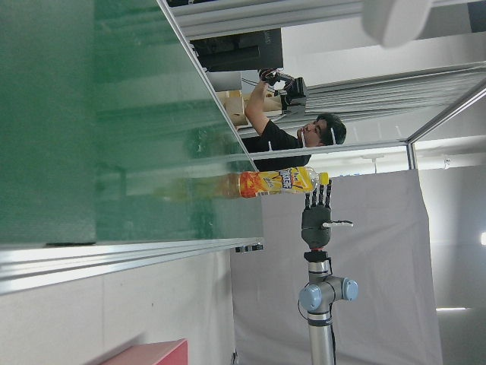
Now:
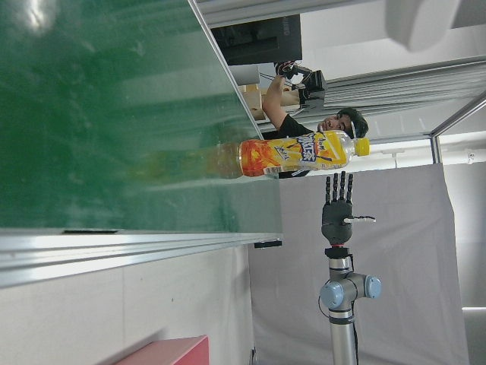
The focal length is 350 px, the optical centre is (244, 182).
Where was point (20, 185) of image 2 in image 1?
[6, 205]
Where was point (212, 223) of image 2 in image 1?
[189, 231]
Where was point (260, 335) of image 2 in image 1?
[242, 338]
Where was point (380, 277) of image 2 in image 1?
[357, 279]
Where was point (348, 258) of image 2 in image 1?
[326, 262]
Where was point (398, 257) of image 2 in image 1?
[375, 260]
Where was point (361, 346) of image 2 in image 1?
[340, 347]
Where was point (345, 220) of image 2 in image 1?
[323, 225]
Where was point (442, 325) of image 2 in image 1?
[417, 325]
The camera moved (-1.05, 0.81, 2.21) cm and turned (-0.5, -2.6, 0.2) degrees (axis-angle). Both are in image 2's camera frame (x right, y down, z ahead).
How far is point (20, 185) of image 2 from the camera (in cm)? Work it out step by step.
Match in image 1: (6, 205)
Lens distortion: small
With the camera's turn undone = (6, 205) rotated by (0.5, 2.6, -0.2) degrees = (29, 202)
Disparity in y = 202 − 185 = 17 px
Pixels from centre = 202 − 182 = 20 px
Depth = (focal length × move down − pixels from centre × move ahead) / disparity = (350 × 0.81 − 20 × 2.21) / 17 = (283.5 − 44.2) / 17 = 239.3 / 17 = 14.1 cm
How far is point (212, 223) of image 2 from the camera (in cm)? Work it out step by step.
Match in image 1: (189, 231)
Lens distortion: small
With the camera's turn undone = (189, 231) rotated by (0.5, 2.6, -0.2) degrees = (205, 228)
Disparity in x = 205 − 212 = -7 px, too small to triangulate
Estimated depth ≈ 40.9 cm
